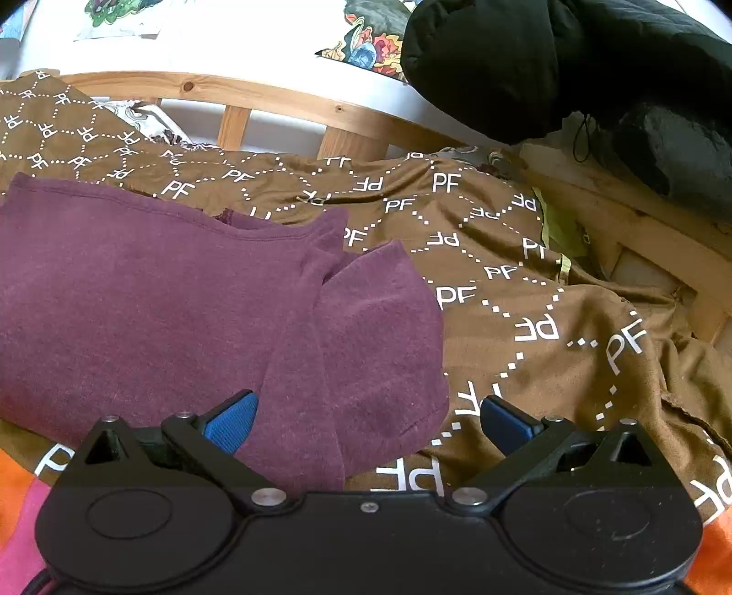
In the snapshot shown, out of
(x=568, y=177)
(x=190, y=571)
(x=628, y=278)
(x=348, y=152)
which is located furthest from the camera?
(x=348, y=152)

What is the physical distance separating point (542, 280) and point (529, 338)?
9.7cm

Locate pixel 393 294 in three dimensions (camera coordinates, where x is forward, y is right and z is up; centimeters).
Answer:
(20.1, 1.3, 1.2)

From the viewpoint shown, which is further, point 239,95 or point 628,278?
point 239,95

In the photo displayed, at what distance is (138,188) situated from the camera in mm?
302

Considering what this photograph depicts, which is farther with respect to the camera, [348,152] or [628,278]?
[348,152]

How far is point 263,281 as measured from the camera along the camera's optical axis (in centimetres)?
22.7

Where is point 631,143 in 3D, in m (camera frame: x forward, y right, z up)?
(0.275, 0.306, 0.202)

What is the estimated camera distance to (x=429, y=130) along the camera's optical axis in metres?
0.571

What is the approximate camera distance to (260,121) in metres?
0.528

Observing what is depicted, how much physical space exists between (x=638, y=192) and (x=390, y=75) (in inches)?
19.86

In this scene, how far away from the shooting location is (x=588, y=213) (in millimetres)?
412

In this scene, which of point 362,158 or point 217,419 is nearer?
point 217,419

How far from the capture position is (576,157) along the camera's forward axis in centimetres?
39.2

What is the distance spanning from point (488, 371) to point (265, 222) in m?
0.242

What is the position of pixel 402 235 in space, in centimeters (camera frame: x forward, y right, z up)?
(34.2, 3.2, 8.2)

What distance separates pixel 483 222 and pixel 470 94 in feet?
0.569

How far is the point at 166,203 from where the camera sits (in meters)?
0.277

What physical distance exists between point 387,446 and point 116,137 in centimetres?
56.9

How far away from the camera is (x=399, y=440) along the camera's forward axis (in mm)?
144

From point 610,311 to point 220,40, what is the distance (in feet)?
2.475

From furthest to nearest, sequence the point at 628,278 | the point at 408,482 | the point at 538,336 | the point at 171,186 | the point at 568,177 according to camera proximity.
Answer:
the point at 568,177 > the point at 628,278 > the point at 171,186 > the point at 538,336 > the point at 408,482

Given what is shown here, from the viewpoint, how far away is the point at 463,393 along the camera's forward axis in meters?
0.180
